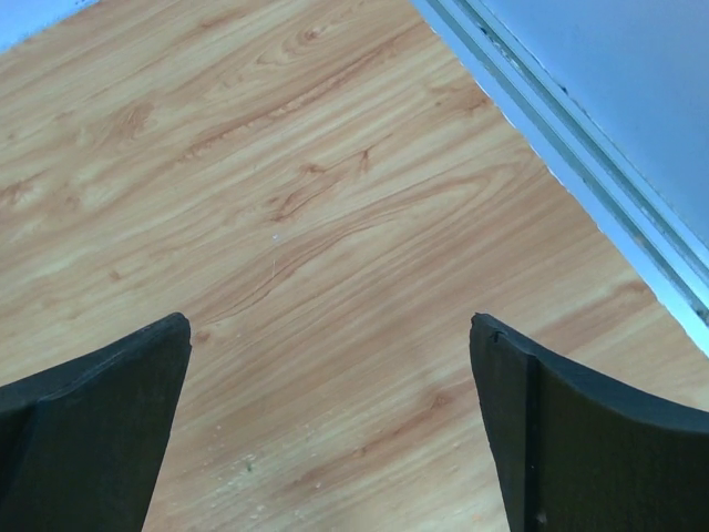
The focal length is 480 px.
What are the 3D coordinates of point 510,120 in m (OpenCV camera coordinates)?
(0.112, -0.105, 0.342)

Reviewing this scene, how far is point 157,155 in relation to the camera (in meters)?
0.365

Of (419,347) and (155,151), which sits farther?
(155,151)

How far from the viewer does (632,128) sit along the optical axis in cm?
35.2

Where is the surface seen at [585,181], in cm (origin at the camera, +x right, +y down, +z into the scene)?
(16.3, -6.0, 33.8)

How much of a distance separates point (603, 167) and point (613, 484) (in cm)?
33.8

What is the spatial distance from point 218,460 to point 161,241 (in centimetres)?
15.7

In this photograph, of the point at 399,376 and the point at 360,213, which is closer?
the point at 399,376

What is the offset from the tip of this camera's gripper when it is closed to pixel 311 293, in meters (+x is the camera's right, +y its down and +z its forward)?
(-0.020, -0.001, 0.168)

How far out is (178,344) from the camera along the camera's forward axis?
0.138 meters

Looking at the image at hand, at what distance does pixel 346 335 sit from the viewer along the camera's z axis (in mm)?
306

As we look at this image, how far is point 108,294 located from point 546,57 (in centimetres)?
39.3

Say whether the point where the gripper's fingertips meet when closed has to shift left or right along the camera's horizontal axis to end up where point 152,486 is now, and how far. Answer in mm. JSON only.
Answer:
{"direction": "left", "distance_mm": 44}

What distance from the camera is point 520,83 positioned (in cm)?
38.3

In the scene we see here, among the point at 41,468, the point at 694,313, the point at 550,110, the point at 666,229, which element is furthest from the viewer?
the point at 550,110

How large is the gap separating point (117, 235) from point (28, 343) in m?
0.095

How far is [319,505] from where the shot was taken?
10.85 inches

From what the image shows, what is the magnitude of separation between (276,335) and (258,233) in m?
0.074

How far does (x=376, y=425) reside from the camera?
0.940ft

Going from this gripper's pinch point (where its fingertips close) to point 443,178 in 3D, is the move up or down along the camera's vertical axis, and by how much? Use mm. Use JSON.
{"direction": "up", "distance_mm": 79}

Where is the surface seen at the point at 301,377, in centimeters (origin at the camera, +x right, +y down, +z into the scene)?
(-3.3, 7.0, 30.0)

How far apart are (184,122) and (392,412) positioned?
269mm

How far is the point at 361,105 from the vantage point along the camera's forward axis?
1.177 ft

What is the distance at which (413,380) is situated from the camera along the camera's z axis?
293mm

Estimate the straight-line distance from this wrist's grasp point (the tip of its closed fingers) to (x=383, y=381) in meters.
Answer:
0.156

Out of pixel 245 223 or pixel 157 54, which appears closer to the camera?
pixel 245 223

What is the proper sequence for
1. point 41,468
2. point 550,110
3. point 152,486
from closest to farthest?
1. point 41,468
2. point 152,486
3. point 550,110
